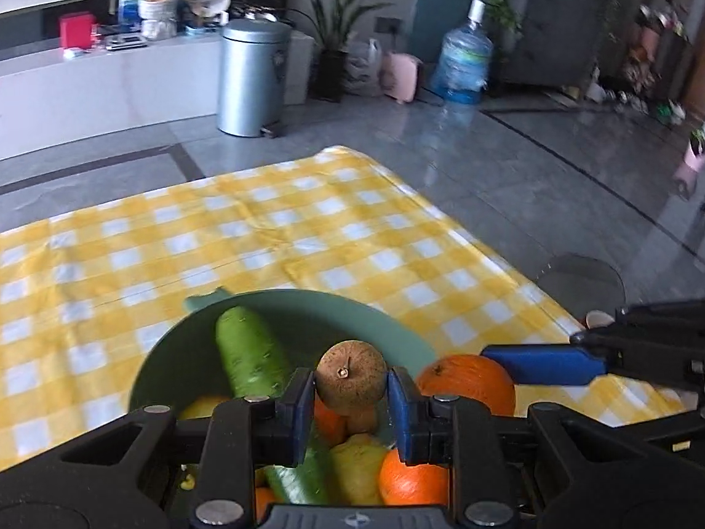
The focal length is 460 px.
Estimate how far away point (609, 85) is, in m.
3.563
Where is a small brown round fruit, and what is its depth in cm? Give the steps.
Pixel: (352, 371)
Edges: (334, 345), (366, 406)
Size in the image = √((366 - 334)² + (406 - 345)²) = 69 px
Physical size ≈ 2.4 cm
Depth = focal length · physical size / size in the image = 460 · 2.4 / 69 = 16.0 cm
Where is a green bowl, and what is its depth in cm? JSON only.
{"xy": [307, 321], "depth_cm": 31.9}
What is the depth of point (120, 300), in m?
0.374
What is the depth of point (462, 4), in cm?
230.8
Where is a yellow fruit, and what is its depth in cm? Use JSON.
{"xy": [358, 460], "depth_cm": 24.3}
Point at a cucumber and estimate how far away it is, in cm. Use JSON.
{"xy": [256, 365], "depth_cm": 24.2}
